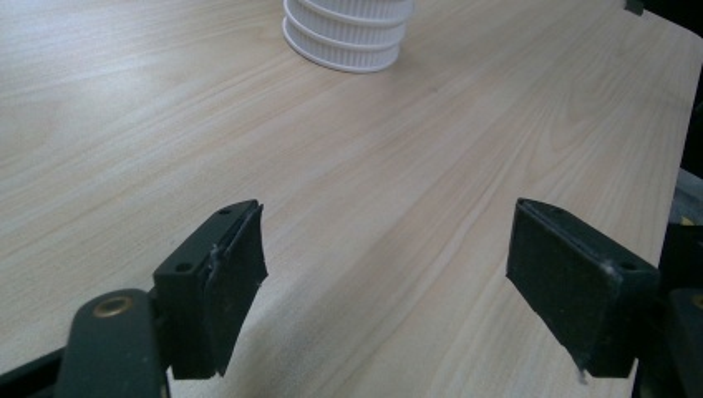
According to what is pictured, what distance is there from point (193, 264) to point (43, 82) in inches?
6.48

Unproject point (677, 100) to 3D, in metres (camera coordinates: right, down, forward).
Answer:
(0.271, -0.082, 0.297)

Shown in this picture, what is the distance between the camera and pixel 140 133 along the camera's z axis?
0.524 ft

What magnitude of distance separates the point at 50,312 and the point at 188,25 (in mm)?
175

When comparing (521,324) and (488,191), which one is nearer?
(521,324)

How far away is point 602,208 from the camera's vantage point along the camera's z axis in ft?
0.64

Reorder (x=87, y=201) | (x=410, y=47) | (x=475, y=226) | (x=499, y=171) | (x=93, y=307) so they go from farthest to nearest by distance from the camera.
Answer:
(x=410, y=47), (x=499, y=171), (x=475, y=226), (x=87, y=201), (x=93, y=307)

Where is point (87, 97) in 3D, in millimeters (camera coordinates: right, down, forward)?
(-123, -48, 166)

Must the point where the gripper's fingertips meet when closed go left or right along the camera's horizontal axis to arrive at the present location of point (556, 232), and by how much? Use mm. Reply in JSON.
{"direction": "right", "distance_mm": 36}

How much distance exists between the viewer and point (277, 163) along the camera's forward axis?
166mm

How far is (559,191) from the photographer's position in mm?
195

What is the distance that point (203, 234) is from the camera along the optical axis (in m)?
0.08

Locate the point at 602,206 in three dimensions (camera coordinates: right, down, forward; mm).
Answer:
(137, 4, 195)

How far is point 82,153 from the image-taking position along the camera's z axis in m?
0.15

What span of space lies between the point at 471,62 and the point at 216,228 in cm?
24.1

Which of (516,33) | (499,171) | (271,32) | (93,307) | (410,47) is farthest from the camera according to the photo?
(516,33)

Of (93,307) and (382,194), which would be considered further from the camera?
(382,194)

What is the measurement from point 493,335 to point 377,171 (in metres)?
0.09

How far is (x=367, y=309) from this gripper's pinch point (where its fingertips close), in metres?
0.04

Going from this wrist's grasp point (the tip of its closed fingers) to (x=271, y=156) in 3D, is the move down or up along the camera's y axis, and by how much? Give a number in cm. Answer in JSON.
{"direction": "up", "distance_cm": 2.7}

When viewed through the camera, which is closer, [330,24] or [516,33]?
[330,24]

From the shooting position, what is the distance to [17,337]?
0.10 metres

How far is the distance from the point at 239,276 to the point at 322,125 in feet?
0.40

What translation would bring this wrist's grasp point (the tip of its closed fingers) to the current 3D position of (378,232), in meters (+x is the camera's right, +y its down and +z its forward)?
(0.002, 0.007, 0.041)

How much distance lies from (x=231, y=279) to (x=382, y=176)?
4.28 inches

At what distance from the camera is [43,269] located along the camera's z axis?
0.386 ft

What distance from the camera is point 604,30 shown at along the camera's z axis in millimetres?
362
